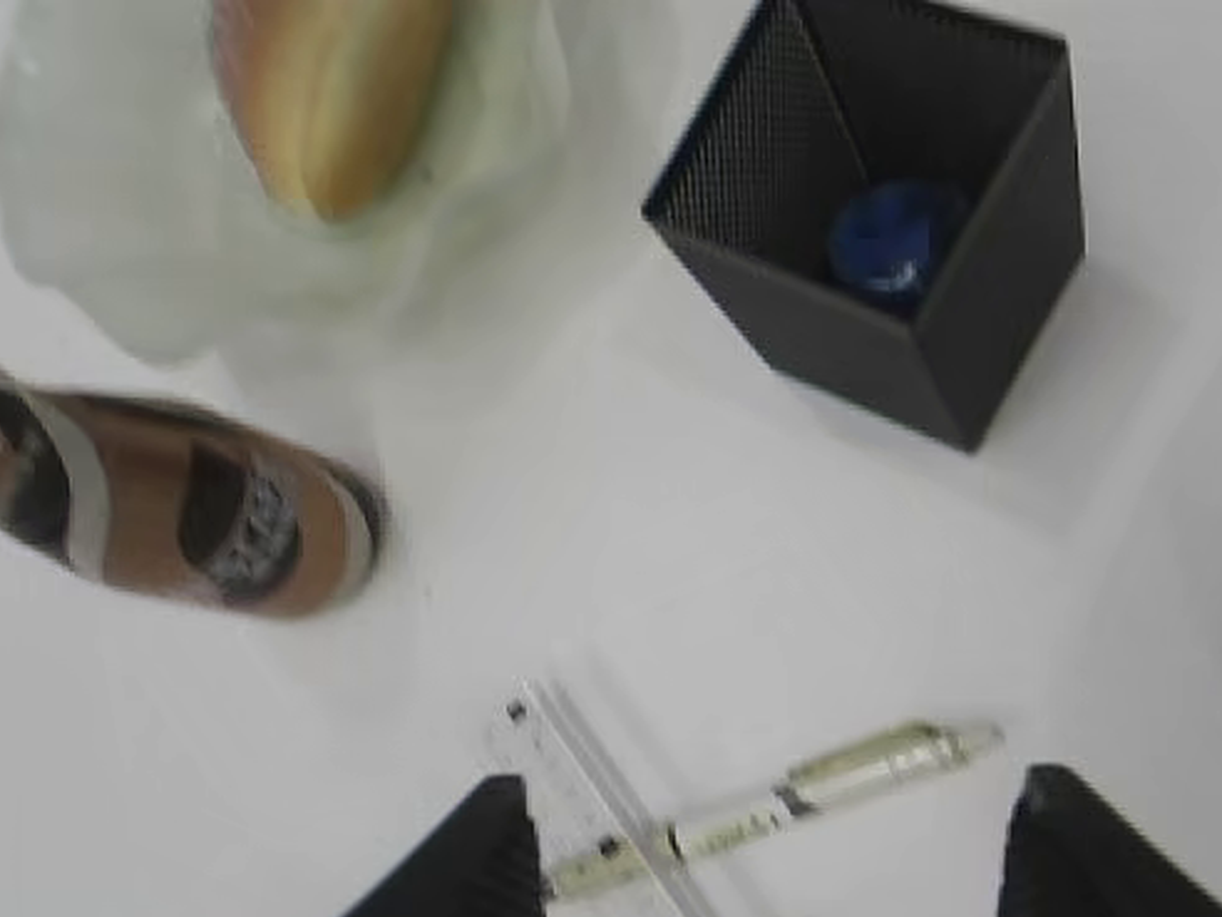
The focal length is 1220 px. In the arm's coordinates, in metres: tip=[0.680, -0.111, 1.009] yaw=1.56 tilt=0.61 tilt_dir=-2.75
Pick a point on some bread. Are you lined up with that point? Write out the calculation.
Bread: pixel (339, 88)
Going straight down, the gripper lands at: (958, 738)
Offset right in the image ≈ -0.186 m
Offset up in the image ≈ 0.202 m
Image right, in the arm's axes = (cos(yaw), sin(yaw)) = (cos(1.56), sin(1.56)) = (0.011, 1.000)
Image up, in the arm's axes = (-sin(yaw), cos(yaw)) = (-1.000, 0.011)
Move = offset right × image right + offset up × image up = -0.186 × (0.011, 1.000) + 0.202 × (-1.000, 0.011) = (-0.204, -0.184) m
Target = tip + move = (0.680, -0.111) + (-0.204, -0.184) = (0.476, -0.295) m
Distance to move = √((-0.204)² + (-0.184)²) = 0.275 m
Lined up (within 0.02 m)? 0.275 ≥ 0.02, so no
